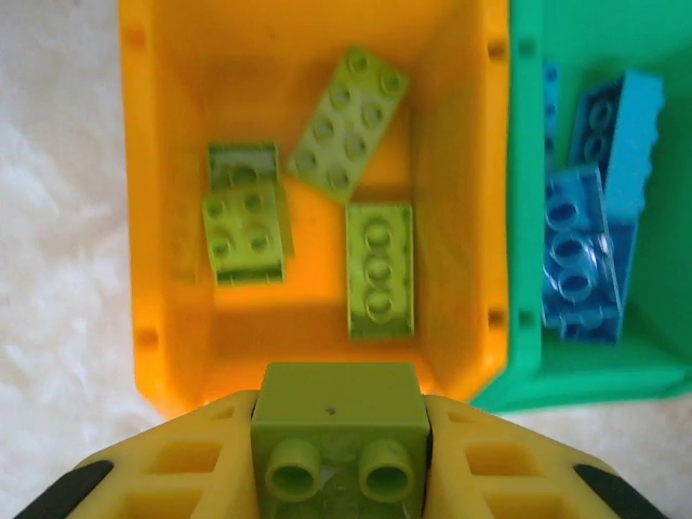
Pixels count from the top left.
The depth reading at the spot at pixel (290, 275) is 0.209 m.
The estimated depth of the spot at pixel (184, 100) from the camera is 0.156 m.
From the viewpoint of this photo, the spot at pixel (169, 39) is 0.139 m away.
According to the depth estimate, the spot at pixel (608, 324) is 0.206 m from the camera.
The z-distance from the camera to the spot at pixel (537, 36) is 0.135 m.
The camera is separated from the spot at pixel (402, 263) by 0.203 m.
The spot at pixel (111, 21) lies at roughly 0.192 m from the camera.
